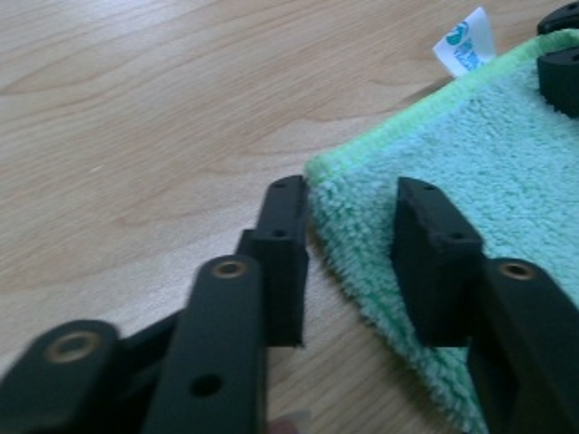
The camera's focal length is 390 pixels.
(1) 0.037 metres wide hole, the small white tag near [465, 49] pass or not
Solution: yes
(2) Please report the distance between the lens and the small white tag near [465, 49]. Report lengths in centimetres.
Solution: 12.4 centimetres
